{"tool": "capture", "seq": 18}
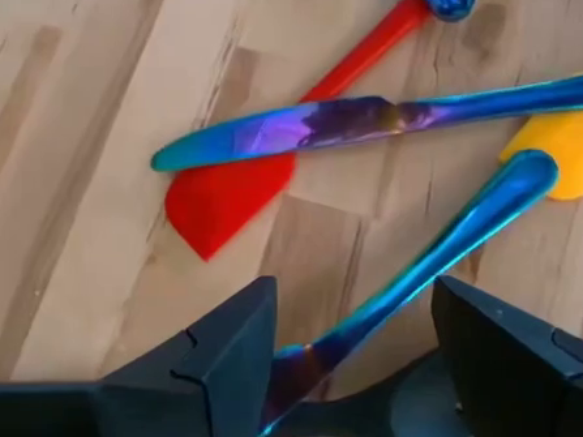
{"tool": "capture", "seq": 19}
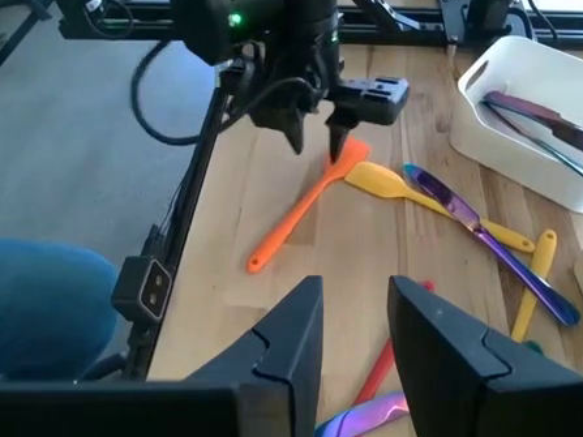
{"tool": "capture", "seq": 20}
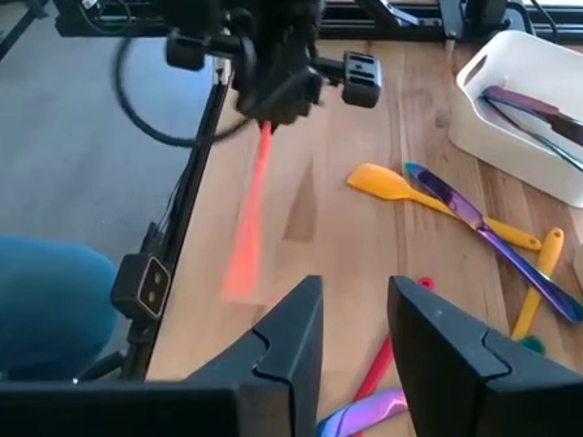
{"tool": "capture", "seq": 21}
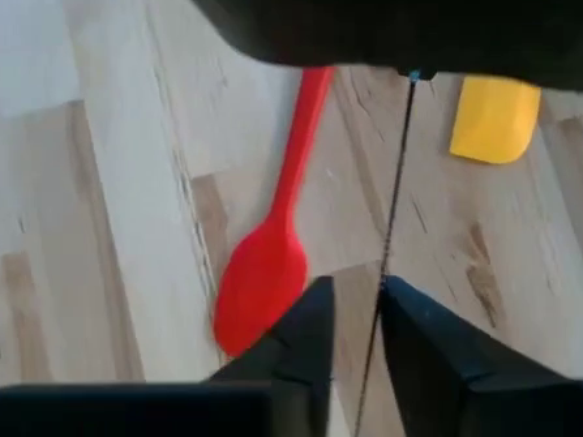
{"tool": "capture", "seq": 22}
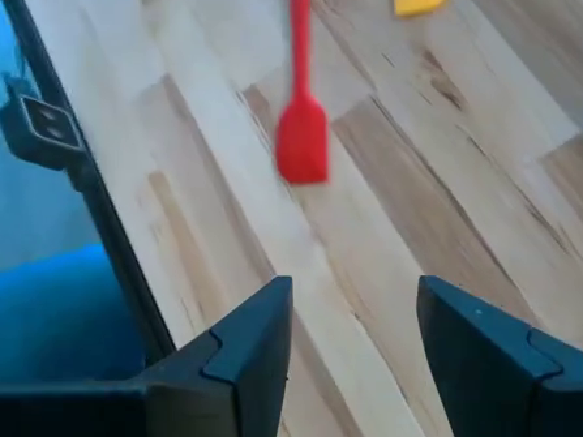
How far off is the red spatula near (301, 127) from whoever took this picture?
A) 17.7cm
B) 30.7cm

B) 30.7cm

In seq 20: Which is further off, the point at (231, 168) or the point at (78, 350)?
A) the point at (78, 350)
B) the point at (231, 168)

A) the point at (78, 350)

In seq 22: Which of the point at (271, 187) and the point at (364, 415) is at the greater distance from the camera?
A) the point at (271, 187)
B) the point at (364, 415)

A) the point at (271, 187)

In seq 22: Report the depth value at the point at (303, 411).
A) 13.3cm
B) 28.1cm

B) 28.1cm

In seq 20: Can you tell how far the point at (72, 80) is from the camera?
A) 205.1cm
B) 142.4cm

A) 205.1cm

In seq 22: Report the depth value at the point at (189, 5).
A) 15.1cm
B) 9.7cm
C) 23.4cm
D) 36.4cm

D) 36.4cm

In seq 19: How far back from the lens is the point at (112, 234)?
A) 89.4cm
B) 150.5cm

B) 150.5cm

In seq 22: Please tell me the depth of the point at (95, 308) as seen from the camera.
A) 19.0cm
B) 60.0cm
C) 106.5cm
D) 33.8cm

B) 60.0cm

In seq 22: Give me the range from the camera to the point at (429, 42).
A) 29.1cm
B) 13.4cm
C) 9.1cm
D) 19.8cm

A) 29.1cm

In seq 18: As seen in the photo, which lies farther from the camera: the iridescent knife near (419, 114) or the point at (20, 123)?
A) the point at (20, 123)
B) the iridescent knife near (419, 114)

A) the point at (20, 123)

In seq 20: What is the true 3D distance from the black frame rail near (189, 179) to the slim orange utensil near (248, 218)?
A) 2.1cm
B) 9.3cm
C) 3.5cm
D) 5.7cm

B) 9.3cm

